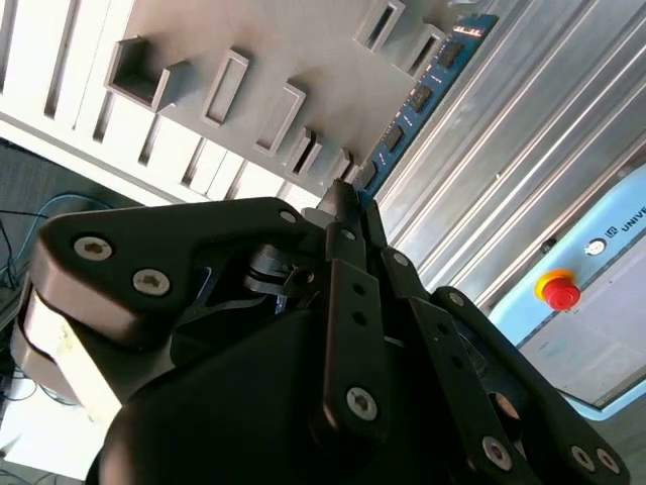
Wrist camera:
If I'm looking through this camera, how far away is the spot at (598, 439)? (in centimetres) about 9.2 centimetres
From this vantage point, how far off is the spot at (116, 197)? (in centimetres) about 123.0 centimetres
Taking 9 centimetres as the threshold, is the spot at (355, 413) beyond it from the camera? no
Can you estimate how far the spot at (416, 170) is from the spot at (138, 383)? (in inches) about 12.4 inches
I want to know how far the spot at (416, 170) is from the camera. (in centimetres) about 35.0 centimetres
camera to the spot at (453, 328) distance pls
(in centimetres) about 9.9 centimetres
